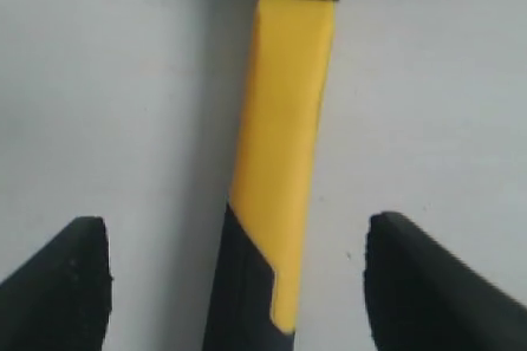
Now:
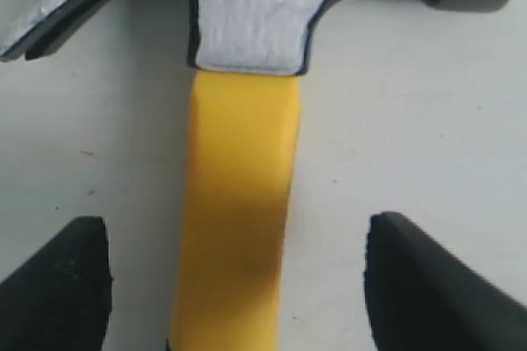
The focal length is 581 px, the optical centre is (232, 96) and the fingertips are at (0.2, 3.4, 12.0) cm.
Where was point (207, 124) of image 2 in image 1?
[265, 34]
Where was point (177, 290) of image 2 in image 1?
[236, 156]
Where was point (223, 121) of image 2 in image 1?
[278, 32]
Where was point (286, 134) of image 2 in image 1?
[323, 46]
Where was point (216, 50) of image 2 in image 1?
out of view
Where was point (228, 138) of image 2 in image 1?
[281, 42]
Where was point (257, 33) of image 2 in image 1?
out of view
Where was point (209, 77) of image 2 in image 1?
out of view
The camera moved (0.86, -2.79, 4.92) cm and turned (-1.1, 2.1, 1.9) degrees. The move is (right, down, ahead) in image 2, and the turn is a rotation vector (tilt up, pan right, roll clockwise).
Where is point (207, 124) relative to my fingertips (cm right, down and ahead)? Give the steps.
In image 1: (265, 34)
Lens distortion: small
Corrected for the turn = (265, 34) rotated by (1.1, -2.1, -1.9) degrees = (241, 22)
Parallax in y = 22 - 124 = -102 px
Pixels from centre = 22 - 96 = -74 px
Depth = (focal length × move down - pixels from centre × move ahead) / parallax = (581 × (-2.79) - (-74) × 4.92) / (-102) = (-1620.99 - (-364.08)) / (-102) = -1256.91 / (-102) = 12.3 cm
Right of the camera = (x - centre x) × depth / focal length = (207 - 232) × 12.3 / 581 = -0.5 cm
Down from the camera = (y - centre y) × depth / focal length = (124 - 96) × 12.3 / 581 = 0.6 cm
From the fingertips = (right, down, depth) - fingertips = (-0.5, 0.6, 12.3) - (0.2, 3.4, 12.0) = (-0.7, -2.8, 0.3) cm
Between the fingers? no
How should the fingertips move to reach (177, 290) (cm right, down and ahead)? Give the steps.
In image 1: (236, 156)
Lens distortion: small
Corrected for the turn = (236, 156) rotated by (1.1, -2.1, -1.9) degrees = (217, 145)
Parallax in y = 145 - 290 = -145 px
Pixels from centre = 145 - 96 = 49 px
Depth = (focal length × move down - pixels from centre × move ahead) / parallax = (581 × (-2.79) - 49 × 4.92) / (-145) = (-1620.99 - 241.08) / (-145) = -1862.07 / (-145) = 12.8 cm
Right of the camera = (x - centre x) × depth / focal length = (177 - 232) × 12.8 / 581 = -1.2 cm
Down from the camera = (y - centre y) × depth / focal length = (290 - 96) × 12.8 / 581 = 4.3 cm
From the fingertips = (right, down, depth) - fingertips = (-1.2, 4.3, 12.8) - (0.2, 3.4, 12.0) = (-1.4, 0.9, 0.8) cm
Between the fingers? maybe
